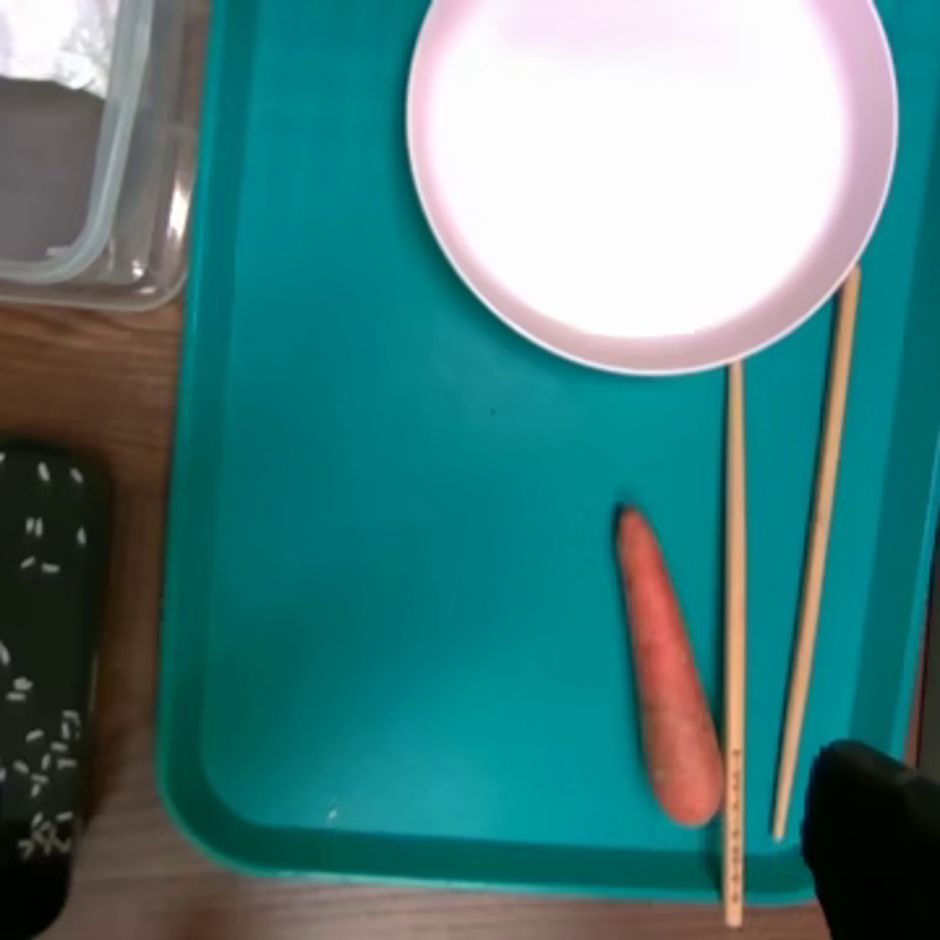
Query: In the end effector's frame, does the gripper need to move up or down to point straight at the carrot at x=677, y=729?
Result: You'd move down.
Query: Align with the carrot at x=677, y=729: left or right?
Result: The carrot at x=677, y=729? right.
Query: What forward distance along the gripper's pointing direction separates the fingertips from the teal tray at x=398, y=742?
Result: That'd be 19cm.
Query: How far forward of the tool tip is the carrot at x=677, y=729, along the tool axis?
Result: The carrot at x=677, y=729 is 18cm ahead.
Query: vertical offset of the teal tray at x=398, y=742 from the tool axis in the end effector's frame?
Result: Move the gripper 18cm down.
